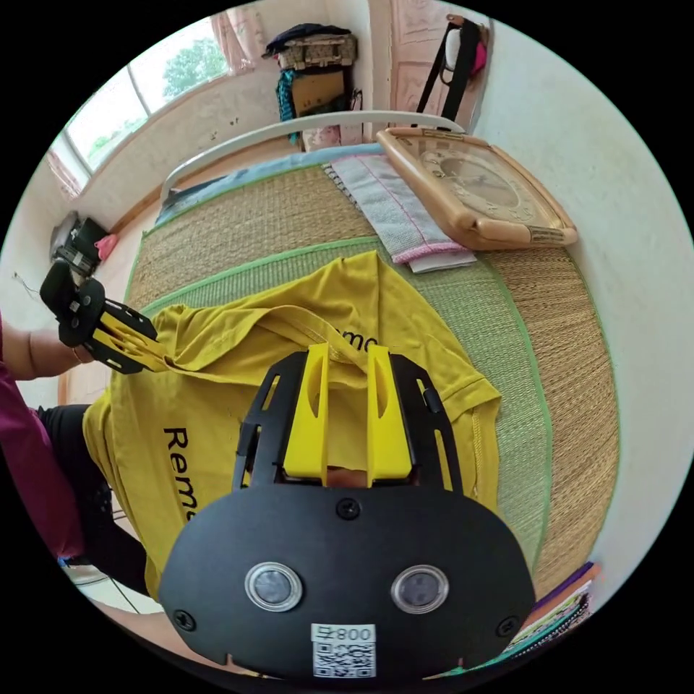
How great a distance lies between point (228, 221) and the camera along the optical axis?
0.35 meters

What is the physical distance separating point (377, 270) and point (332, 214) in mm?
168

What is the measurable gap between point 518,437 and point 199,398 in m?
0.48

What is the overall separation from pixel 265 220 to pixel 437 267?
339 millimetres

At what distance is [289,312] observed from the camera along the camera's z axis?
25.1 centimetres

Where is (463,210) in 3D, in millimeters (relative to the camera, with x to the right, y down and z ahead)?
(170, -203, 220)

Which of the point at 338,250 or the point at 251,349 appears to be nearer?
the point at 251,349

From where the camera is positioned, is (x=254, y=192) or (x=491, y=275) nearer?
(x=491, y=275)

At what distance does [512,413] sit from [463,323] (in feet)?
0.51

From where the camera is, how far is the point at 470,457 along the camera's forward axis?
217 millimetres

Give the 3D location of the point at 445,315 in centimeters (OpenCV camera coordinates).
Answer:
(14.6, -5.3, 27.3)

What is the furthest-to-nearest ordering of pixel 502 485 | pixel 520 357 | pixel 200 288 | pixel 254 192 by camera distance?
pixel 254 192 → pixel 200 288 → pixel 520 357 → pixel 502 485

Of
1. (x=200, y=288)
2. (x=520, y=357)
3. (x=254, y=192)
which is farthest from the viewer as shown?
(x=254, y=192)

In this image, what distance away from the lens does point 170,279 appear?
323mm

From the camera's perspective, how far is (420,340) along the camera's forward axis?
26.3cm

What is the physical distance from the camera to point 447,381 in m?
0.25

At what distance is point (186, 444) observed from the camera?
9.51 inches

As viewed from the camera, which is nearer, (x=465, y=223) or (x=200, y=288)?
(x=465, y=223)

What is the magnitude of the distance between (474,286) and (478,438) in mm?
230

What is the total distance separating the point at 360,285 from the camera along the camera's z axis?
10.77 inches

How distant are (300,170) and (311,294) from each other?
0.40m

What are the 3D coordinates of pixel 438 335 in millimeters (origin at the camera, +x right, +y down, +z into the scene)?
(129, -23, 264)

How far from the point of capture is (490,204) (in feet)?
0.89
